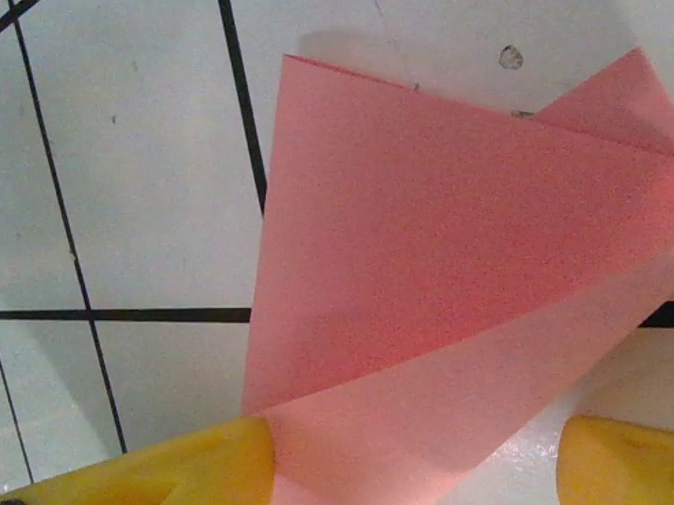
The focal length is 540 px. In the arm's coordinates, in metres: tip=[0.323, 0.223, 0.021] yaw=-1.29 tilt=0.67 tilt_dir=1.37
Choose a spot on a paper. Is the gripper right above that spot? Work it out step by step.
Paper: at (459, 255)
Spot straight below the gripper: (437, 428)
Offset right in the image ≈ 0.004 m
Offset up in the image ≈ 0.033 m
Image right, in the arm's axes = (cos(yaw), sin(yaw)) = (cos(-1.29), sin(-1.29)) = (0.277, -0.961)
Image up, in the arm's axes = (-sin(yaw), cos(yaw)) = (0.961, 0.277)
Move = offset right · image right + offset up · image up = 0.004 · (0.277, -0.961) + 0.033 · (0.961, 0.277) = (0.033, 0.005) m
Goal = tip + move = (0.323, 0.223) + (0.033, 0.005) = (0.356, 0.228) m
Distance to move = √(0.033² + 0.005²) = 0.033 m
Lined up (within 0.02 m)? 0.033 ≥ 0.02, so no
